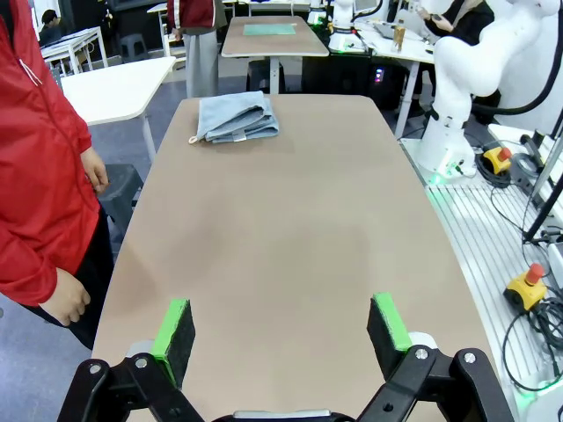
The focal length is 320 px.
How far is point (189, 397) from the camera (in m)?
0.356
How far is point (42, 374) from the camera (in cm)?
107.7
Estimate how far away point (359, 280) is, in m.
0.485
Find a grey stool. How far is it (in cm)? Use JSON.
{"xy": [126, 182], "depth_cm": 135.2}
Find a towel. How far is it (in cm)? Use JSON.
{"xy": [231, 118], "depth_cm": 76.4}
